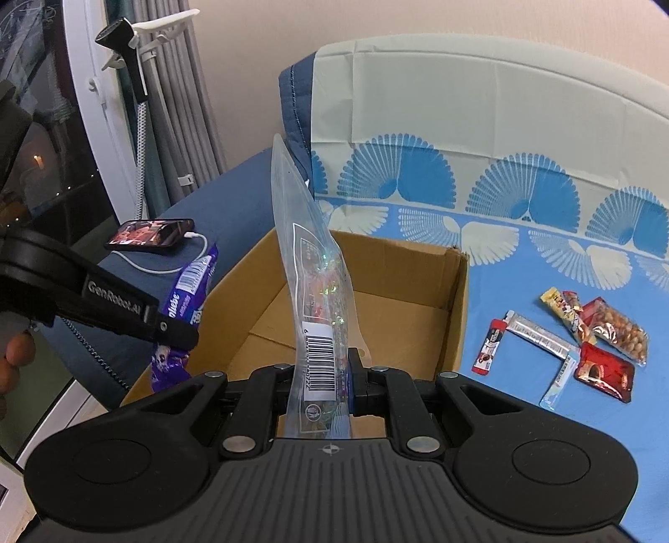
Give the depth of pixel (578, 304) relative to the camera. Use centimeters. roughly 39.1 cm
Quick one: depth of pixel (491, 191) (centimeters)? roughly 57.6 cm
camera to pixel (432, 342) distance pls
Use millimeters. roughly 384 mm
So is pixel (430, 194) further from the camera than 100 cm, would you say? no
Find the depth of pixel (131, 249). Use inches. roughly 15.6 in
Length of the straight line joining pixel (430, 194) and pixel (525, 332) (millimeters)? roughly 365 mm
